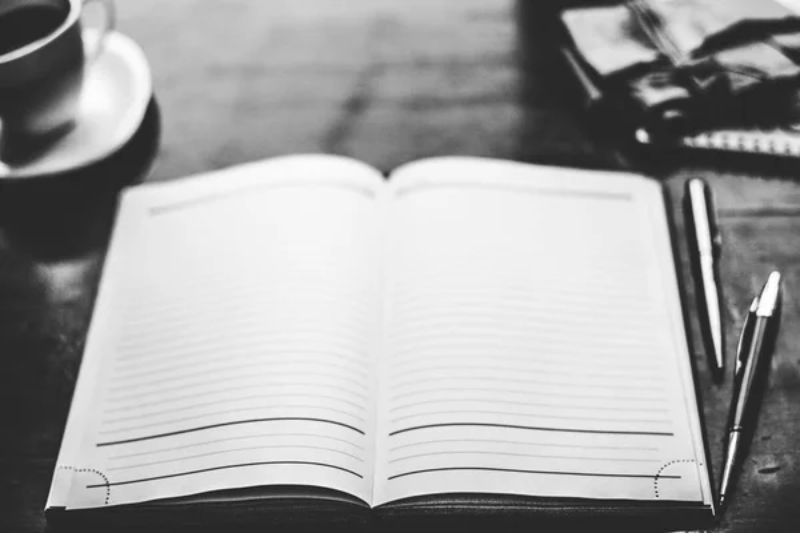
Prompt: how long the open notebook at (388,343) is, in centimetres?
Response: I'd say 28.0 centimetres.

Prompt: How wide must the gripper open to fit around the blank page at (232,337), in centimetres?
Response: I'd estimate 15.1 centimetres.

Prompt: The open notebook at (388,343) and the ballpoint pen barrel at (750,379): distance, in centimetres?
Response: 16.7 centimetres or so.

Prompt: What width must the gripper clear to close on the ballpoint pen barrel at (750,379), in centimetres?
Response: 1.1 centimetres

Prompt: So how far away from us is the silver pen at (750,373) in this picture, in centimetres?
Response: That's 59.4 centimetres.

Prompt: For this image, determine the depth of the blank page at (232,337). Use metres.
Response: Maybe 0.614 metres.

